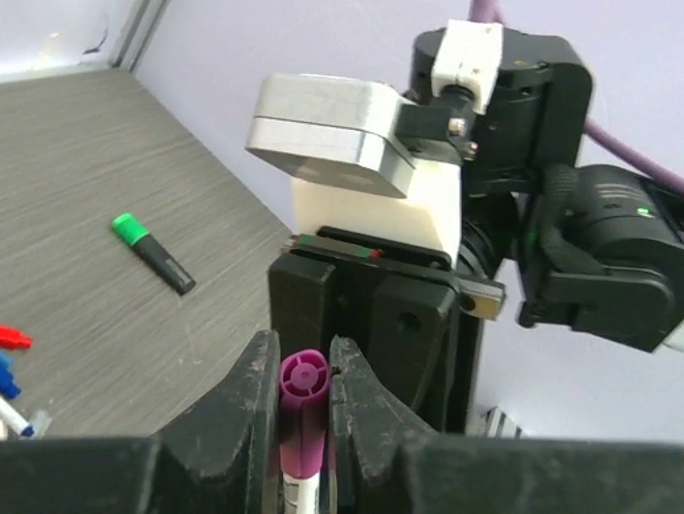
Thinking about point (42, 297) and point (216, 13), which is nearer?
point (42, 297)

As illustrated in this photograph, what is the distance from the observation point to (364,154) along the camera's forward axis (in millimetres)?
150

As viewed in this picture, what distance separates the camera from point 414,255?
0.623ft

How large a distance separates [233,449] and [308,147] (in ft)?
0.321

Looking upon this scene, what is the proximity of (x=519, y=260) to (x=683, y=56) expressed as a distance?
452 mm

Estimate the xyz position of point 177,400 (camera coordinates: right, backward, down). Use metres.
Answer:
(-0.149, -0.505, 0.130)

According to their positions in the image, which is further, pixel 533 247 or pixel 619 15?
pixel 619 15

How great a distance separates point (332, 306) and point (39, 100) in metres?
0.605

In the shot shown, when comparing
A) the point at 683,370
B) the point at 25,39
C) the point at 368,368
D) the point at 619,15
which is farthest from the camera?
the point at 683,370

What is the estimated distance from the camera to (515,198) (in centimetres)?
26.8

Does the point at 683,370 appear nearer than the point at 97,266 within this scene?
No

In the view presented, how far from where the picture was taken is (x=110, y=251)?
1.861 feet

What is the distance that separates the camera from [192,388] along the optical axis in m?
0.522

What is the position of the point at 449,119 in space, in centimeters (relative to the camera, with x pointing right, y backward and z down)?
(2.8, -15.2, -3.6)

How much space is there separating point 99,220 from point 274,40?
32.6 cm

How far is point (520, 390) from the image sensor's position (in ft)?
2.574

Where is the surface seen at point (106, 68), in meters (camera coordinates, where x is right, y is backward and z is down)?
(-0.324, -0.775, -0.258)

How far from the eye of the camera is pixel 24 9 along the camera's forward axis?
0.616 meters

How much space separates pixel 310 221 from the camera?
0.674 ft

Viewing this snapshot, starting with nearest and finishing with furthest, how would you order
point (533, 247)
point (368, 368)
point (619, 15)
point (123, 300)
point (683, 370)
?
1. point (368, 368)
2. point (533, 247)
3. point (123, 300)
4. point (619, 15)
5. point (683, 370)

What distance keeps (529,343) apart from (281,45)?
0.501 meters

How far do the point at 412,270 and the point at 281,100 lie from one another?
6.5cm

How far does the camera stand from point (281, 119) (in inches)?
6.26
